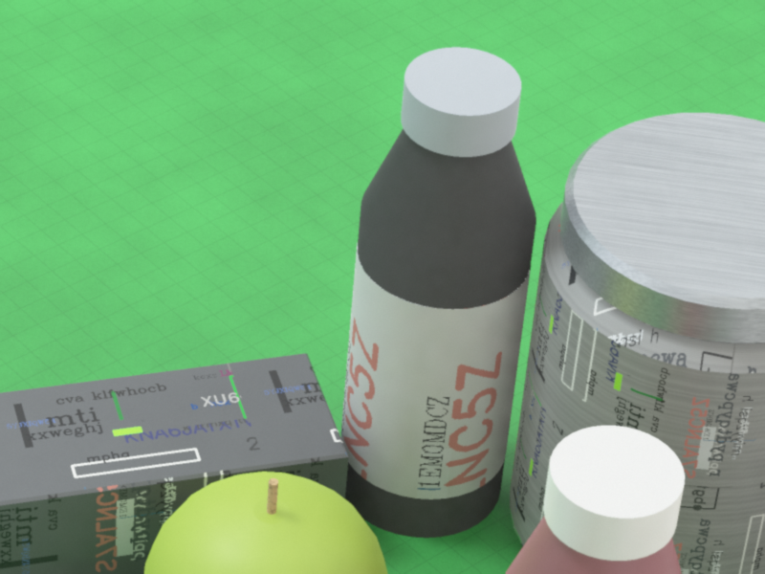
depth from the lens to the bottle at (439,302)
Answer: 772 millimetres.
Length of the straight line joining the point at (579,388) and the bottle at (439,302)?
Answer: 43 millimetres.
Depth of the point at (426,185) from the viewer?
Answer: 759 millimetres.
